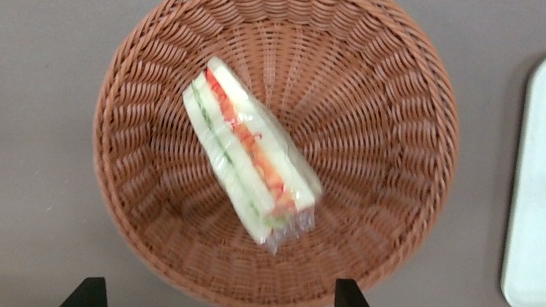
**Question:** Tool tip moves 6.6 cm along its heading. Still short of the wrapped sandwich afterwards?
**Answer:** yes

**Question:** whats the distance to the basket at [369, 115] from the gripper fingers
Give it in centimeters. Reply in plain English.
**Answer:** The fingertips are 23.4 cm from the basket.

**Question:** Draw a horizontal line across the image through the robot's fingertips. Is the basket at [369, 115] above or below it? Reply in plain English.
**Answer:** In the image, the basket at [369, 115] is above the robot's fingertips.

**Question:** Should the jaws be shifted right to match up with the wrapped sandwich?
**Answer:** yes

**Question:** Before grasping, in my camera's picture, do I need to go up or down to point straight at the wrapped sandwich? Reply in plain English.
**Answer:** In the picture, up.

